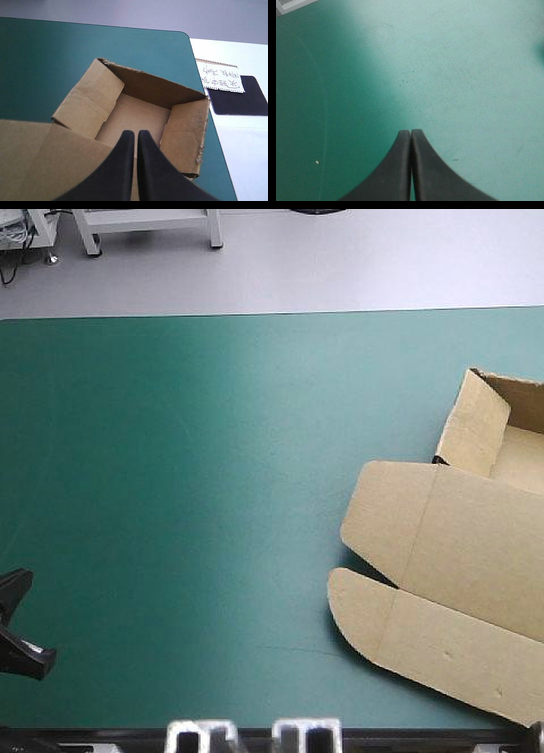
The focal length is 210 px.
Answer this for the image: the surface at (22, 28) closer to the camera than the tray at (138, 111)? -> no
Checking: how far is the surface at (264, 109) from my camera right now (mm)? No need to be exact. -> 597 millimetres
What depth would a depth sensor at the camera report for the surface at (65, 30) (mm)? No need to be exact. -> 631 millimetres
